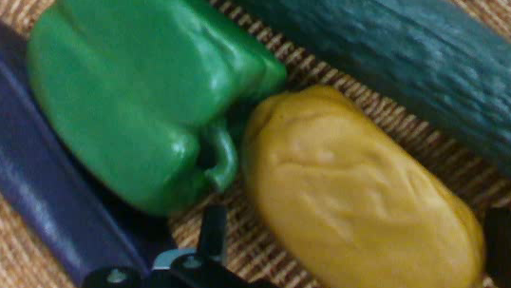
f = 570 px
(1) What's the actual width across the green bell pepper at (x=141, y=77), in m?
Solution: 0.080 m
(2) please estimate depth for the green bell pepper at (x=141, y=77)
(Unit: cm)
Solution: 18.2 cm
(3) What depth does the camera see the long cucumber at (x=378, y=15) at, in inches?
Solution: 6.9 in
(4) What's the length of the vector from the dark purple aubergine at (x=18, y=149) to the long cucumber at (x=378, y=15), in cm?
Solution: 13.1 cm
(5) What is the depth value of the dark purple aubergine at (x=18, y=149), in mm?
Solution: 203 mm
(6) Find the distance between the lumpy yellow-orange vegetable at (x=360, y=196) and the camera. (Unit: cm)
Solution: 16.5 cm
